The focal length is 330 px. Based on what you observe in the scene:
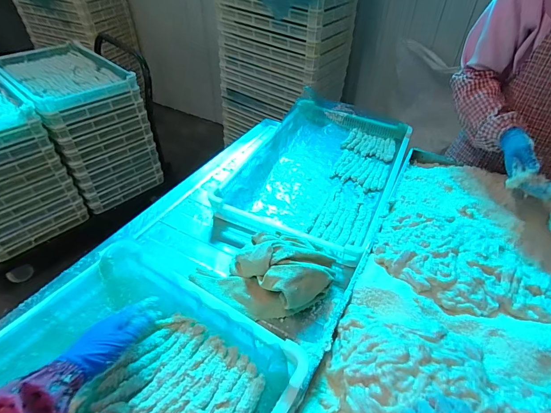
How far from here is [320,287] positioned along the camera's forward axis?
62.4 cm

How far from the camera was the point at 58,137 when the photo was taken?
4.758 ft

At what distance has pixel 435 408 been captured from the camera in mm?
354

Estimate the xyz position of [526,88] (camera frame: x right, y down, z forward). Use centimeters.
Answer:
(59.7, -28.1, 74.2)

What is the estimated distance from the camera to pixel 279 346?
0.471 m

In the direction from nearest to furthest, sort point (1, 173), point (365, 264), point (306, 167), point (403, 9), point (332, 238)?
point (365, 264), point (332, 238), point (306, 167), point (1, 173), point (403, 9)

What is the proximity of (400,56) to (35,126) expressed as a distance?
173.0 cm

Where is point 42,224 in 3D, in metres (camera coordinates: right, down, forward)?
(-1.036, 0.081, 1.596)

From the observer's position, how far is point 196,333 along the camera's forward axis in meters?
0.527

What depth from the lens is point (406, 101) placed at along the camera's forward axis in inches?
73.26

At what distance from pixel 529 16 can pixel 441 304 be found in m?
0.666

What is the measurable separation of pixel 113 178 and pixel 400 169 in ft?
4.690

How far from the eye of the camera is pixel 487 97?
77.6cm

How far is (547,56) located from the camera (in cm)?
68.5

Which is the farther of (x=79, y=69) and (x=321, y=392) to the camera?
(x=79, y=69)

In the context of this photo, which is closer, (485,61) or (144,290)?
(144,290)

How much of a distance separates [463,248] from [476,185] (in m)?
0.265

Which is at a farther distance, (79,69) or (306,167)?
(79,69)

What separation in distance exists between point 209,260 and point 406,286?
405mm

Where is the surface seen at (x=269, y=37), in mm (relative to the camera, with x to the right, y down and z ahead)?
(-25, -782, 1554)

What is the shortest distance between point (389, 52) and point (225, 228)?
1528 mm

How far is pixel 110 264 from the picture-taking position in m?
0.584

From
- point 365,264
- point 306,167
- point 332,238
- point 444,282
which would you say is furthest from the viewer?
point 306,167
